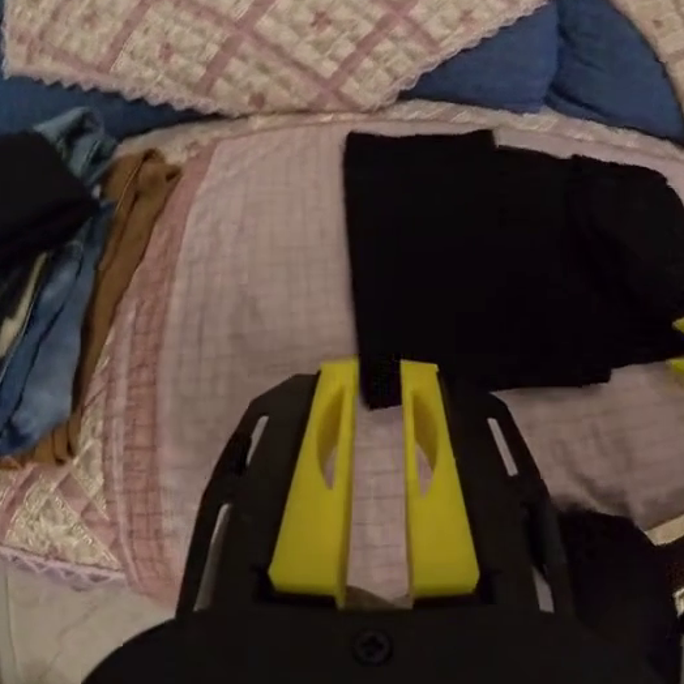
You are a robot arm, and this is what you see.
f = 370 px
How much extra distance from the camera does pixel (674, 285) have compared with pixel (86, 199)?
roughly 2.8 inches
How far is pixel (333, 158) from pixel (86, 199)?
roughly 16.3 inches
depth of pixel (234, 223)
roughly 21.3 inches
